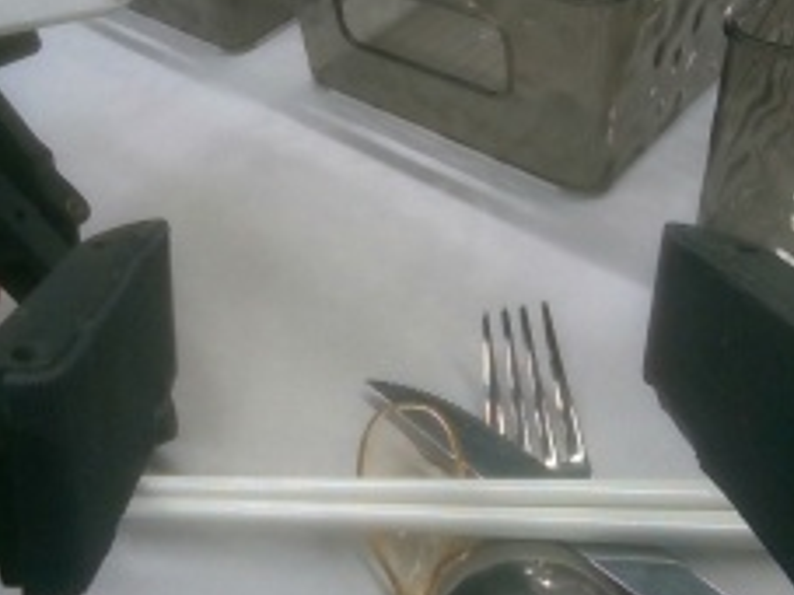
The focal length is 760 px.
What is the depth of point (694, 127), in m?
0.286
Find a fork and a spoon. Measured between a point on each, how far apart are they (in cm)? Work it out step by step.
Fork: pixel (529, 414), depth ≈ 20.8 cm
Spoon: pixel (519, 593), depth ≈ 16.7 cm
Difference across the image ≈ 3.2 cm
Depth difference = 20.8 − 16.7 = 4.1 cm
Distance = √(difference across the image² + depth difference²) = √(3.2² + 4.1²) = 5.2 cm
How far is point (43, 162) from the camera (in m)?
0.209
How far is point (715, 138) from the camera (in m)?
0.217
